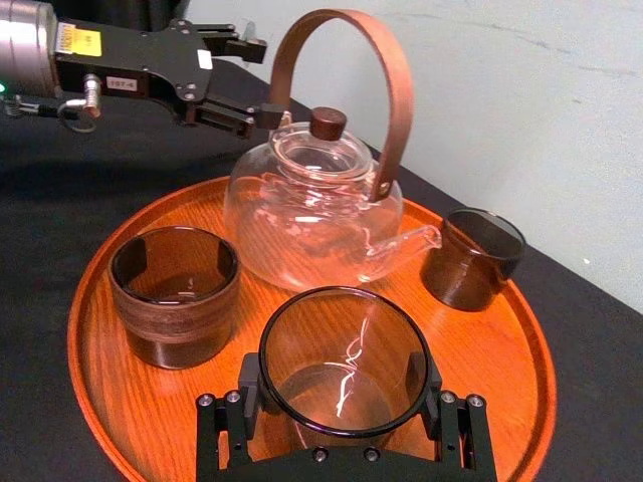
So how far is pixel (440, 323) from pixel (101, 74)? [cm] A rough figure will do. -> 30
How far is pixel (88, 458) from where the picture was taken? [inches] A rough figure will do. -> 8
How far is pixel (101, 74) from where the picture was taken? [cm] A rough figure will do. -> 26
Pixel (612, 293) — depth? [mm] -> 394
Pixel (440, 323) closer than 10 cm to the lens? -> No.
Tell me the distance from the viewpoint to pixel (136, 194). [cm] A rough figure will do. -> 38
